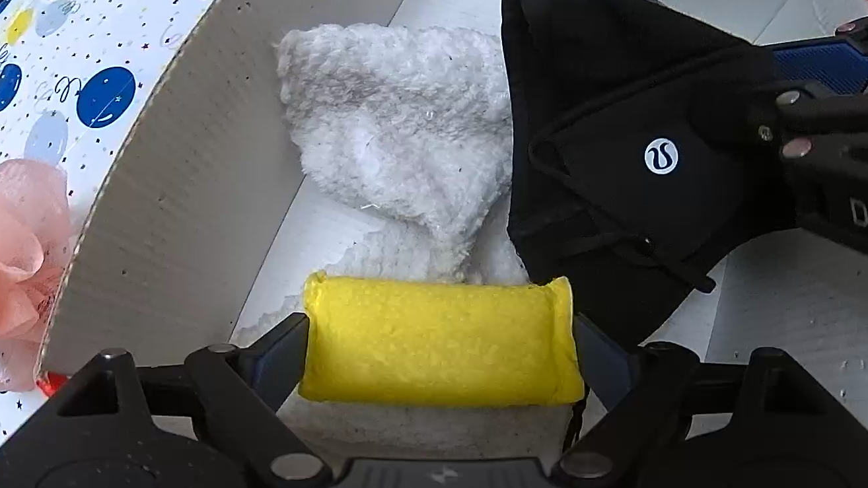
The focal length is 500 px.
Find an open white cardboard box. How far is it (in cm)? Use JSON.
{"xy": [217, 159], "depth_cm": 15.2}
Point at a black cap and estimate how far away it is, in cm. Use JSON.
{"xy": [613, 133], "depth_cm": 15.1}
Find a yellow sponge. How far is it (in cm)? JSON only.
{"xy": [441, 337], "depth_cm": 13.3}
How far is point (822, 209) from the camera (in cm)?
7.7
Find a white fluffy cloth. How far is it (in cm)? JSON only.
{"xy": [395, 119], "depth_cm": 18.3}
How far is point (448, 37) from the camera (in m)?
0.18
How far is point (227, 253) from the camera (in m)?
0.17
